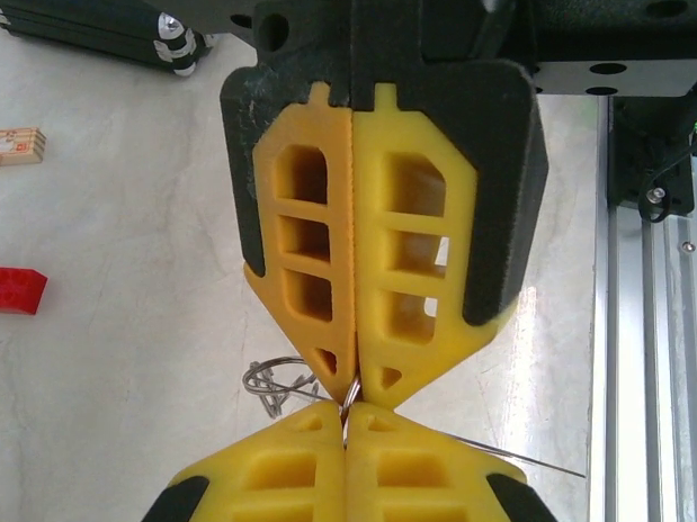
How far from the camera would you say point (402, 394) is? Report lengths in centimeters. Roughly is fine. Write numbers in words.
Nine centimetres
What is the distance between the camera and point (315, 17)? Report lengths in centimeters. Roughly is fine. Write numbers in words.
Seven centimetres
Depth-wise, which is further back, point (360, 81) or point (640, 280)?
Point (640, 280)
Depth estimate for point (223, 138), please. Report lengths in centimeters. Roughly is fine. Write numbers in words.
Forty-one centimetres
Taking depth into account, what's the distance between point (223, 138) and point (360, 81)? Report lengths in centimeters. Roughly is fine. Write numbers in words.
Thirty-seven centimetres
